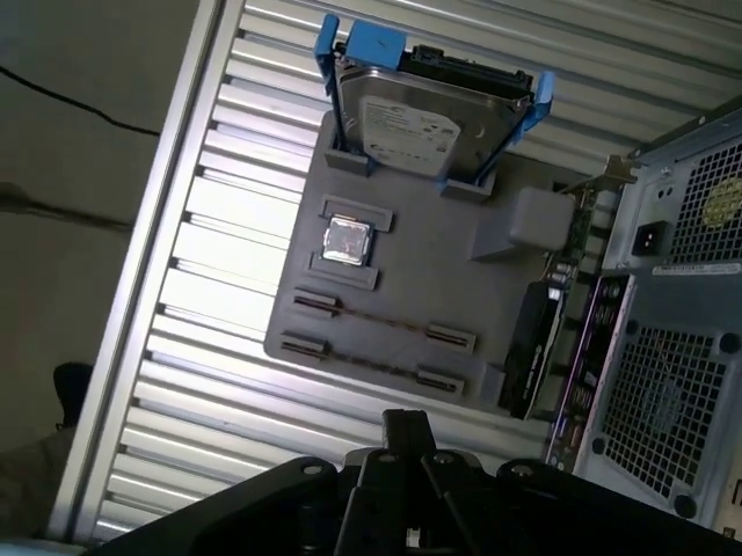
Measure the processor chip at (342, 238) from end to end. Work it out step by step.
Actual span ≈ 3.5 cm
Edges: (325, 235), (369, 245)
Span in pixels = √((369 − 325)² + (245 − 235)²) = 45 px
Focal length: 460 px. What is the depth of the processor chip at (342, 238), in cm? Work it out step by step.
Depth = focal length × actual span / span in pixels = 460 × 3.5 / 45 = 35.8 cm
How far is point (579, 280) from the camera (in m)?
0.376
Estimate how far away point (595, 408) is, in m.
0.318
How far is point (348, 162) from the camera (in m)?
0.341
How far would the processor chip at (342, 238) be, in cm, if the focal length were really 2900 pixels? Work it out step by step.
Depth = focal length × actual span / span in pixels = 2900 × 3.5 / 45 = 225.6 cm
